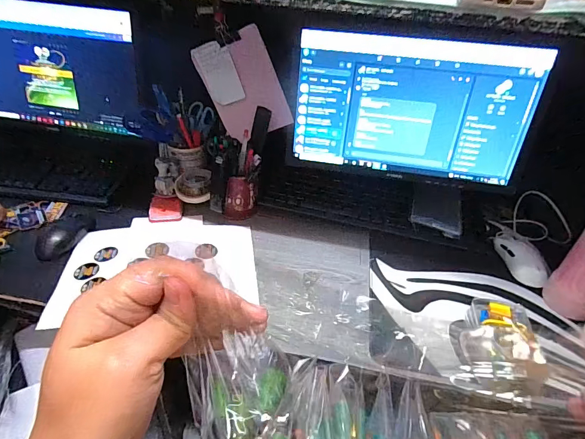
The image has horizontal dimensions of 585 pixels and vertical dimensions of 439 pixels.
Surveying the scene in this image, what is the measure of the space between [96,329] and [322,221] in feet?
1.879

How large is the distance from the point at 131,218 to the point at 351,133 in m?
0.451

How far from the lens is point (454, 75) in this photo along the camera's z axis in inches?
24.70

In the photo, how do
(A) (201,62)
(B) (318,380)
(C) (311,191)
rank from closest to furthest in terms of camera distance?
(B) (318,380) < (A) (201,62) < (C) (311,191)

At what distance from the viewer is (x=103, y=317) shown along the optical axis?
17.1cm

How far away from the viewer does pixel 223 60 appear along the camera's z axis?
66.2 cm

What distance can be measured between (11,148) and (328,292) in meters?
0.780

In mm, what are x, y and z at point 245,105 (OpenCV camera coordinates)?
(-89, -219, 698)

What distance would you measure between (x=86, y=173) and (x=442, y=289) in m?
0.742

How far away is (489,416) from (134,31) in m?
0.788

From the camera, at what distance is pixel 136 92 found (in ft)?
2.395

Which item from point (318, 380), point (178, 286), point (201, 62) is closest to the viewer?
point (178, 286)

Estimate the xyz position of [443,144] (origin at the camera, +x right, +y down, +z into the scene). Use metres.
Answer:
(0.283, -0.140, 0.680)

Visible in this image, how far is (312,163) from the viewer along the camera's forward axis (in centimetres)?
75.8

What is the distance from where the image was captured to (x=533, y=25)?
1.237 ft

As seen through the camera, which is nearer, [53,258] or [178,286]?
[178,286]

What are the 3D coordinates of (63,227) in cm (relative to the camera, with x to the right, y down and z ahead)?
(-40.5, 1.4, 63.9)

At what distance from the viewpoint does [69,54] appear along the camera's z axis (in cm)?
72.5

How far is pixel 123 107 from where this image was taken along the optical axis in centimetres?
76.5

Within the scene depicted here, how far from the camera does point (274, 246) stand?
0.665 meters

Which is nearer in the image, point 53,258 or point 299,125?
point 53,258

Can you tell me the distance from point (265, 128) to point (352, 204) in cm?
22.7
